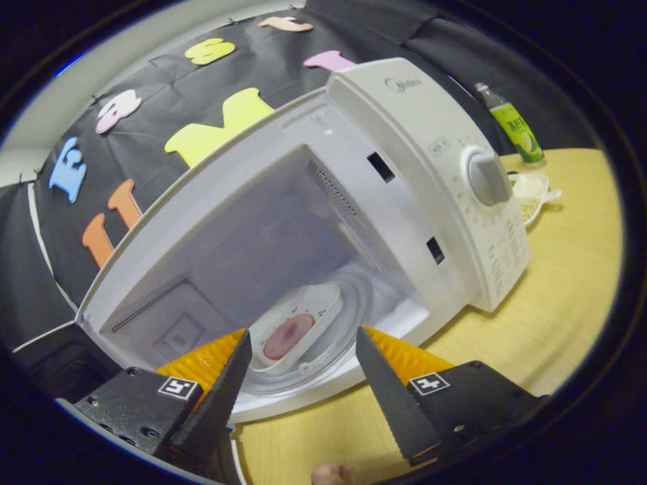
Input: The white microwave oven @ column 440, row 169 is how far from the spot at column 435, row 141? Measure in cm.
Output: They're about 2.2 cm apart.
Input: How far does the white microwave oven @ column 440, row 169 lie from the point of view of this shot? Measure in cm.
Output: Maybe 11.6 cm.
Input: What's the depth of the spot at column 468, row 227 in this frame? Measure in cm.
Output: 12.5 cm or so.
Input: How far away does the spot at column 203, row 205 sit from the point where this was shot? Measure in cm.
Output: Estimated at 13.3 cm.
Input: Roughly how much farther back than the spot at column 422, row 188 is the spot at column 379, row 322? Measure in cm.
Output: Around 6.3 cm, I think.
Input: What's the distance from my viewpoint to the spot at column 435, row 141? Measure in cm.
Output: Approximately 11.3 cm.
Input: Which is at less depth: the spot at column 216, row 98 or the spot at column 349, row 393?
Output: The spot at column 349, row 393 is closer to the camera.
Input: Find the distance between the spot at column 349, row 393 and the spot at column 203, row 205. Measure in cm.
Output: Looks like 24.0 cm.
